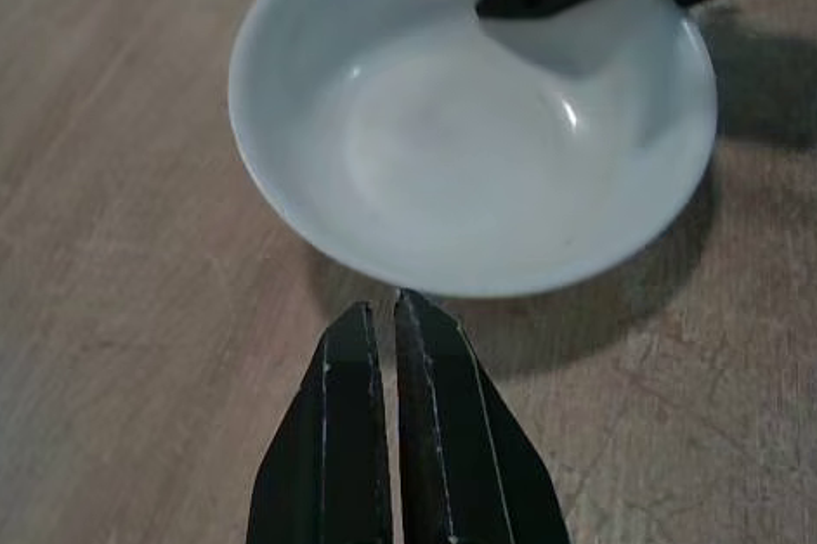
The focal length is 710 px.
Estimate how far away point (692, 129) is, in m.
0.200
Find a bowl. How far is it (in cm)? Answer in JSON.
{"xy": [457, 153], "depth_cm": 24.9}
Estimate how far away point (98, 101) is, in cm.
36.3
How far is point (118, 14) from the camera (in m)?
0.423
